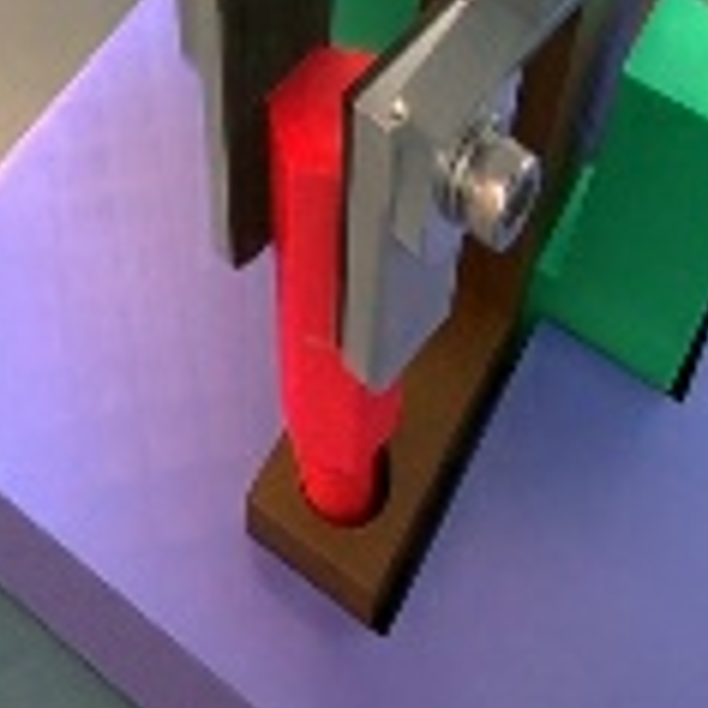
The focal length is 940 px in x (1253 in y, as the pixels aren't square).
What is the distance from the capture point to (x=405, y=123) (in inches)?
4.71

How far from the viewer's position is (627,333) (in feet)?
0.698

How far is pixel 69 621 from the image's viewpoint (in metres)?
0.215

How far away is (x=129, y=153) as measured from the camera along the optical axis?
240mm

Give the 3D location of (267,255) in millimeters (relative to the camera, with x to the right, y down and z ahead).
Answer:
(-21, -18, 227)

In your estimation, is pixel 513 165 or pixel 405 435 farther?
pixel 405 435

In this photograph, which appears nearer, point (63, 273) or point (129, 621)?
point (129, 621)

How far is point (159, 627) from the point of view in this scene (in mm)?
181

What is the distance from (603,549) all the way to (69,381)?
11.9 cm

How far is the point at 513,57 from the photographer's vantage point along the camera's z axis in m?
0.119

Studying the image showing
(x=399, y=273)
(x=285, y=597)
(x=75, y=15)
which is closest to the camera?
(x=399, y=273)

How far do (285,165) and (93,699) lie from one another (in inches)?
5.12

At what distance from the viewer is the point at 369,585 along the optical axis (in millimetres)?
176

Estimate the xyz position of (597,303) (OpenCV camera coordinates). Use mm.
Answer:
(53, -8, 213)

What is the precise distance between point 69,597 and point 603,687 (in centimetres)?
11.5

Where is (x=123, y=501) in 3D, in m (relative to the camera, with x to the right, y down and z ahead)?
(-0.049, 0.023, 0.193)

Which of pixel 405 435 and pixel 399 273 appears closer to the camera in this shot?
pixel 399 273

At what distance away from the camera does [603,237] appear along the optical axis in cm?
20.4

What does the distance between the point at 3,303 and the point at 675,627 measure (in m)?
0.157

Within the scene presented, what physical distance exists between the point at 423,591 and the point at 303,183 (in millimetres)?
74

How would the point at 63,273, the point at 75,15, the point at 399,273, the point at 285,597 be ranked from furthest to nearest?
the point at 75,15, the point at 63,273, the point at 285,597, the point at 399,273

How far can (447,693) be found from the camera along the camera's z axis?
7.07 inches

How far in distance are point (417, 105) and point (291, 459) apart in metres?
0.082
